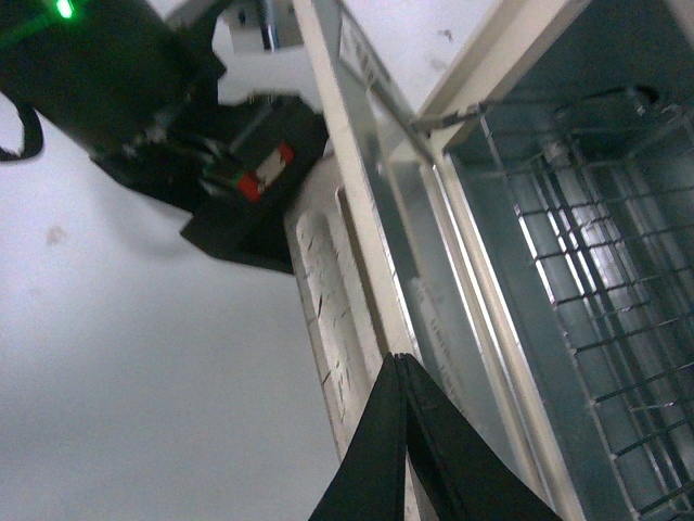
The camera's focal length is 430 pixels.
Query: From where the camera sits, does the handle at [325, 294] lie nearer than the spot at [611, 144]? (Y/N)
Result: Y
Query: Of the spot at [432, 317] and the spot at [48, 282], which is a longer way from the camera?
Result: That's the spot at [48, 282].
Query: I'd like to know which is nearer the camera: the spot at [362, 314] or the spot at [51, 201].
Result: Going with the spot at [362, 314].
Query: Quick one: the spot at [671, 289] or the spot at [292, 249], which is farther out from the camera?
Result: That's the spot at [671, 289].
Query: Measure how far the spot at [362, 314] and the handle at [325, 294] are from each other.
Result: 1.4cm or so.
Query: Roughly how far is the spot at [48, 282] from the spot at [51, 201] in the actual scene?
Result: About 4.9cm apart.
